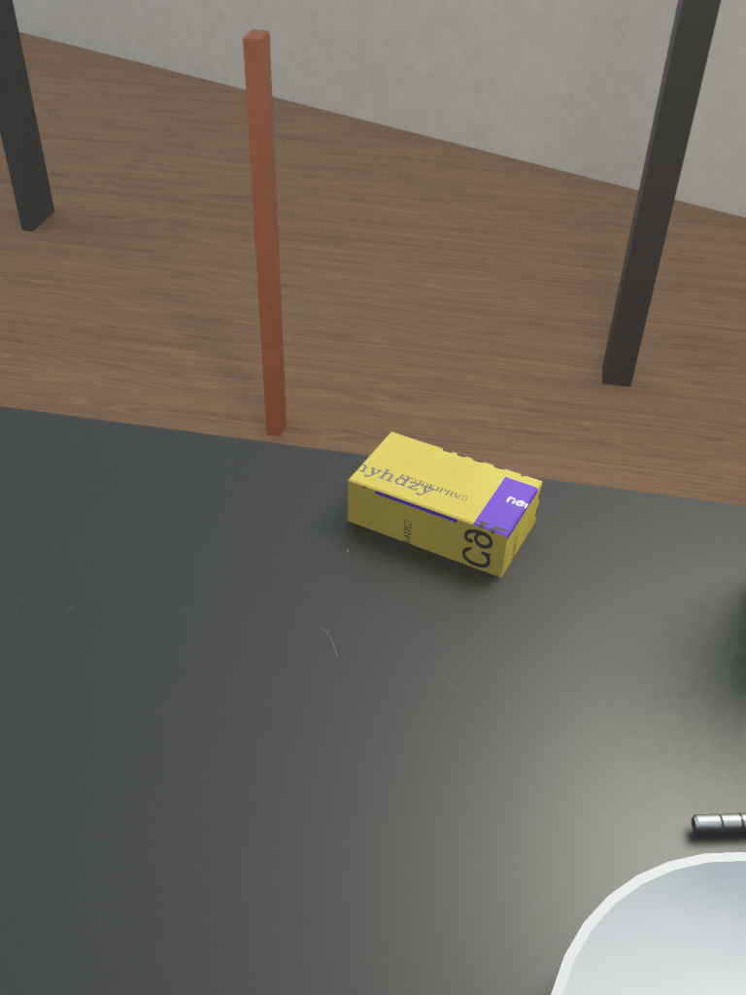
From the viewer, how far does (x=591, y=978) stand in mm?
285

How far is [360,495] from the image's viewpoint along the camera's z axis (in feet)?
1.502

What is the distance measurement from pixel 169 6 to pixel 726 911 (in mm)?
4400

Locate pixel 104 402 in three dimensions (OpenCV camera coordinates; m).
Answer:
(-0.619, -0.218, 2.179)

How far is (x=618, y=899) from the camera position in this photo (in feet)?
0.968

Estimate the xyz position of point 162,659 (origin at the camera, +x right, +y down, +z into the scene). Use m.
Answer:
(-0.090, 0.069, 0.403)

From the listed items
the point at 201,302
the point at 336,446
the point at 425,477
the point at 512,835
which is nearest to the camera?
the point at 512,835

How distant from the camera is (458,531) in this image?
0.440 m

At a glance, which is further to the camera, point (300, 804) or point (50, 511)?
point (50, 511)

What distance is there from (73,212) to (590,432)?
183.5 centimetres

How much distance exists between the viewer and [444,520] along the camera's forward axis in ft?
1.445

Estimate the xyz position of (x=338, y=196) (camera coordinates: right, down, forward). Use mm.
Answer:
(-114, -996, 3132)

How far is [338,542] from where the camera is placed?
0.461 meters

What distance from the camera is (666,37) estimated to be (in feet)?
9.614

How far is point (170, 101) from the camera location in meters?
3.843

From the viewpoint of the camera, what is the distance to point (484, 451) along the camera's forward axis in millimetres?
2069

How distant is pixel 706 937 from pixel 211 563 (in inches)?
10.18

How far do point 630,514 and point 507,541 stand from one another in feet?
0.289

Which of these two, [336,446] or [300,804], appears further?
[336,446]

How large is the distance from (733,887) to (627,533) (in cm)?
19.7

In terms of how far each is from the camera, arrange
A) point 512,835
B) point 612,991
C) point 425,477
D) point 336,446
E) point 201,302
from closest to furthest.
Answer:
point 612,991, point 512,835, point 425,477, point 336,446, point 201,302

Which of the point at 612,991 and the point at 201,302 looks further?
the point at 201,302

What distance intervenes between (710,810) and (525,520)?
0.154 metres
